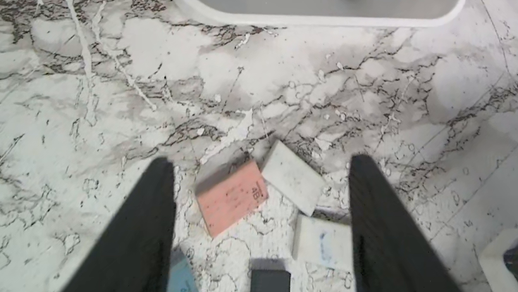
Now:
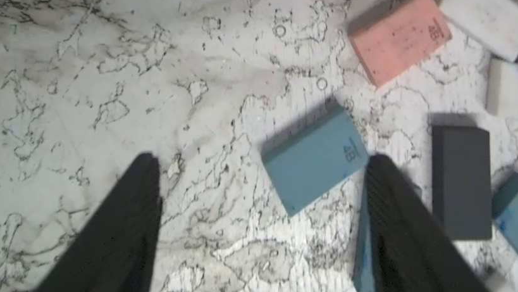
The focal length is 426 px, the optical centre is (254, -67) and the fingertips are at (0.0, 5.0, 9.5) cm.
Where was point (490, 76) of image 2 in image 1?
[296, 227]
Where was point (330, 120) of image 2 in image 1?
[173, 266]
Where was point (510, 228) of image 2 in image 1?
out of view
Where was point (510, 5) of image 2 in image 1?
[311, 172]
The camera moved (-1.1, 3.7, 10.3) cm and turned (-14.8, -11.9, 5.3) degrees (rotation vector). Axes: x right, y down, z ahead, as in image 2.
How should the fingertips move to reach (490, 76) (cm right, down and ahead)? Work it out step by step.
In image 1: (296, 227)
Lens distortion: small
With the camera's turn undone = (296, 227) rotated by (14.8, 11.9, -5.3) degrees = (398, 87)
Disparity in x = 398 - 490 = -92 px
Pixels from centre = 398 - 254 = 144 px
Depth = (focal length * move right - pixels from centre * move ahead) / disparity = (426 * (-1.1) - 144 * 10.3) / (-92) = (-468.6 - 1483.2) / (-92) = -1951.8 / (-92) = 21.2 cm
Right of the camera ≈ 11.7 cm
Down from the camera ≈ 6.6 cm
Offset = (right, down, depth) - fingertips = (11.7, 6.6, 21.2) - (0.0, 5.0, 9.5) = (11.7, 1.6, 11.7) cm
Between the fingers? no
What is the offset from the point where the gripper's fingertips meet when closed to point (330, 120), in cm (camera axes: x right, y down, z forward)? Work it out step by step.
In image 1: (173, 266)
Lens distortion: small, but non-square pixels can throw off triangulation
Estimated depth ≈ 18.9 cm
Right of the camera ≈ 3.3 cm
Down from the camera ≈ 7.7 cm
Offset = (right, down, depth) - fingertips = (3.3, 7.7, 18.9) - (0.0, 5.0, 9.5) = (3.3, 2.7, 9.4) cm
Between the fingers? no
